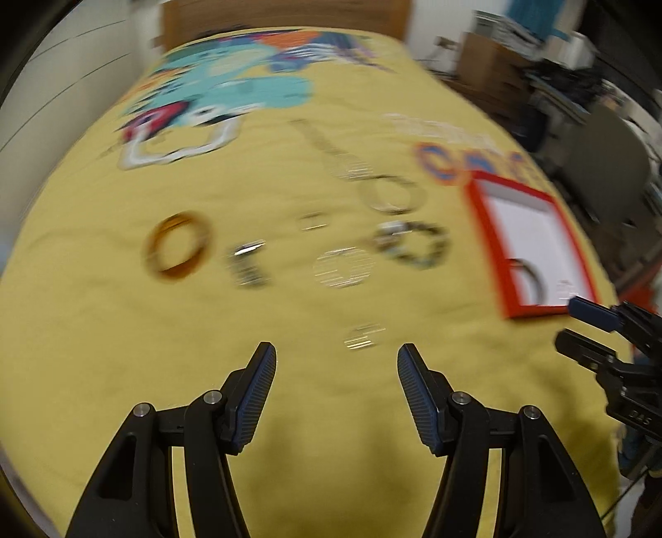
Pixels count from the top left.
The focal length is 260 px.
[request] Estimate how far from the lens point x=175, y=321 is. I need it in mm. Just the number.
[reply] 194
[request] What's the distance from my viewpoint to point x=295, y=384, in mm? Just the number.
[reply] 181
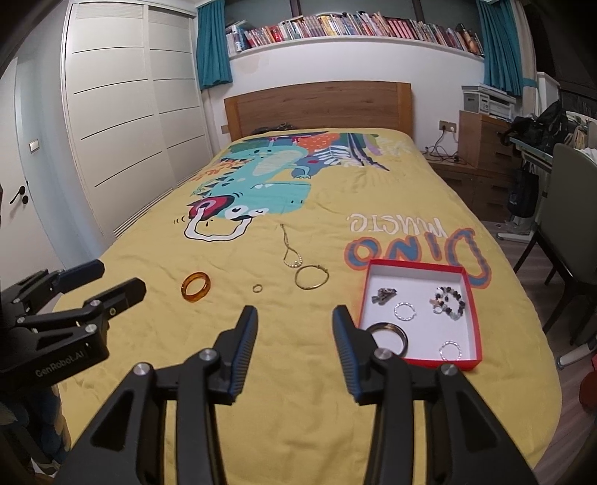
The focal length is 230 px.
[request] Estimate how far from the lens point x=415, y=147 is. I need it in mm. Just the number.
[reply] 1255
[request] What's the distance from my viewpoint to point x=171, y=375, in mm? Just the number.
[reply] 65
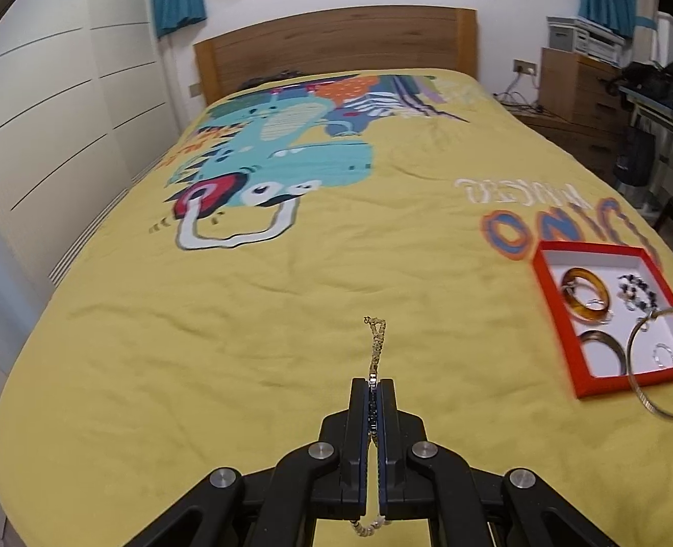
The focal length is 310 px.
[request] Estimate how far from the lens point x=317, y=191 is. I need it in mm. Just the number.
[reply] 563
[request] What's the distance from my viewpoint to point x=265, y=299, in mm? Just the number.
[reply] 377
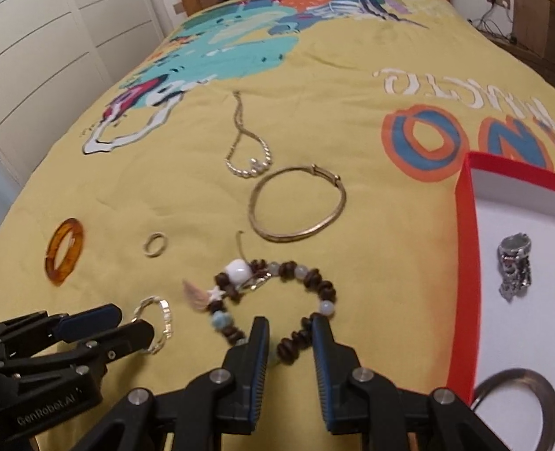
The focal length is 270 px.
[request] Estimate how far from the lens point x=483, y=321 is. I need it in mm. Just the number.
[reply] 109
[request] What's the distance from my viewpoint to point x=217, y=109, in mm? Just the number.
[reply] 309
